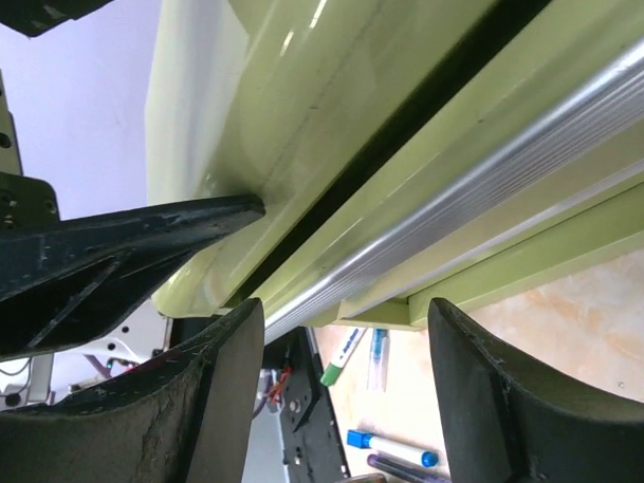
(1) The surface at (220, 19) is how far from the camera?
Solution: 123 mm
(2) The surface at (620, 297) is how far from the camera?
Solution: 193 mm
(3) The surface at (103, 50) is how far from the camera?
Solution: 605 mm
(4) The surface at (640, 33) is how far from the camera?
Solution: 62 mm
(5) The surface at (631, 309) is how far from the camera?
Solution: 187 mm
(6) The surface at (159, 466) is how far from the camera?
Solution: 69 mm
